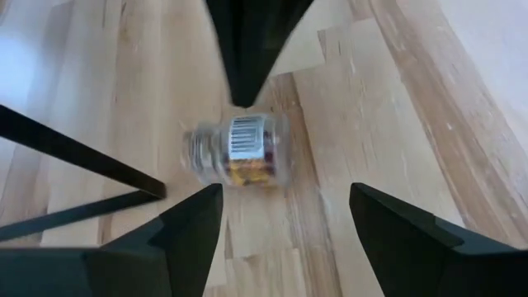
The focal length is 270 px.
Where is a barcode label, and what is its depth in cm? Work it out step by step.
Position in the image: (246, 131)
Edge pixels: (229, 138), (262, 137)
Apparent span = sqrt((262 - 229)^2 + (138 - 137)^2) = 33 px
True span ≈ 1.7 cm
Distance from the camera = focal length * true span / apparent span = 270 * 1.7 / 33 = 13.9 cm
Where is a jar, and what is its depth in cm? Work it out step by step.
Position in the image: (237, 153)
Edge pixels: (236, 117), (236, 185)
Apparent span = 185 - 117 = 68 px
True span ≈ 3.7 cm
Distance from the camera = focal length * true span / apparent span = 270 * 3.7 / 68 = 14.7 cm
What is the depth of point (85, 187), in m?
0.20
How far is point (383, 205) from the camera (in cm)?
8.2
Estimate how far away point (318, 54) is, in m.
0.20
